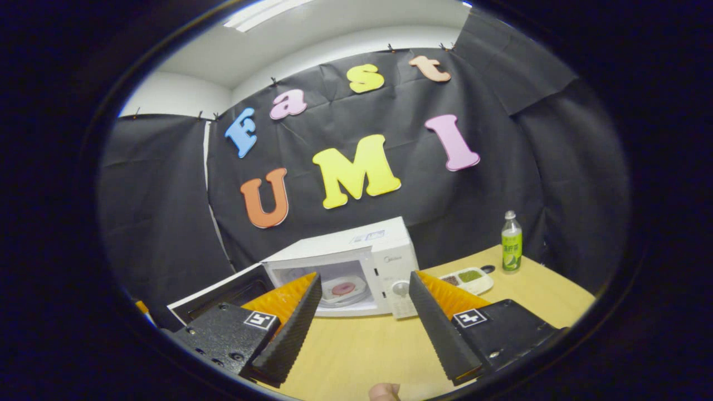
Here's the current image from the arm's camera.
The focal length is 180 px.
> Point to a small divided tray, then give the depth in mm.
(467,278), 419 millimeters
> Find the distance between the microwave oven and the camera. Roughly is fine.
Estimated at 371 millimeters.
